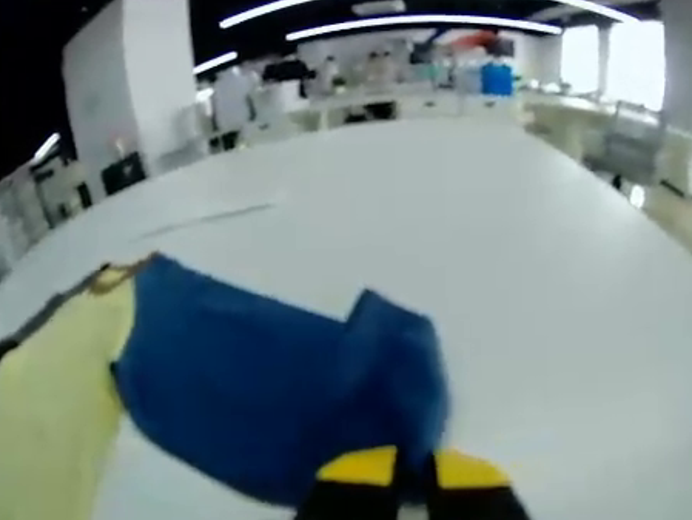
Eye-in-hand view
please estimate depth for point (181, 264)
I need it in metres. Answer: 0.317m
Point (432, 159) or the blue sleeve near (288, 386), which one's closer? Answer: the blue sleeve near (288, 386)
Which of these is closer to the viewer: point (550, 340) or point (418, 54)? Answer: point (550, 340)
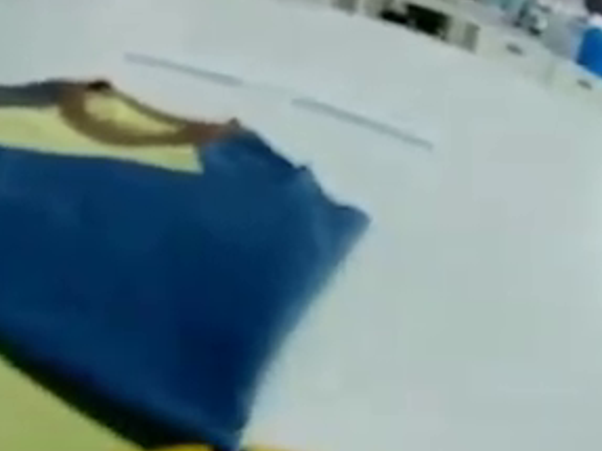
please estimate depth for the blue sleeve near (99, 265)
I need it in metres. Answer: 0.137m
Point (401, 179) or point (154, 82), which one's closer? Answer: point (401, 179)
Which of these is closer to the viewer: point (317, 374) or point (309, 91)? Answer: point (317, 374)
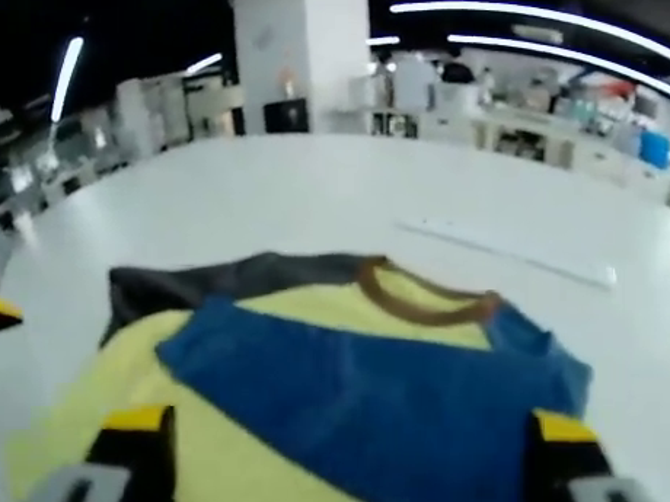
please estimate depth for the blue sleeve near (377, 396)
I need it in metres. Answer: 0.163m
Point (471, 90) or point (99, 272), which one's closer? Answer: point (99, 272)
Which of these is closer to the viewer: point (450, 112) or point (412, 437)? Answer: point (412, 437)
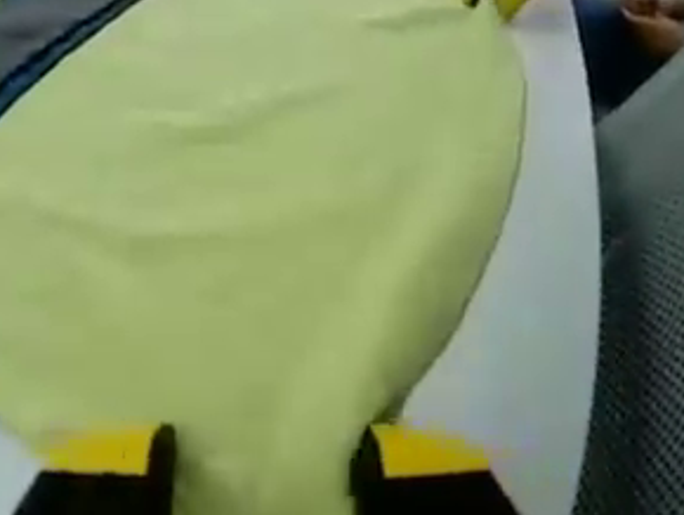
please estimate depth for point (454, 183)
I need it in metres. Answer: 0.193m
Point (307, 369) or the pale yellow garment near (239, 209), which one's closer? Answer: point (307, 369)
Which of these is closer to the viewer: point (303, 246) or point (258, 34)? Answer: point (303, 246)
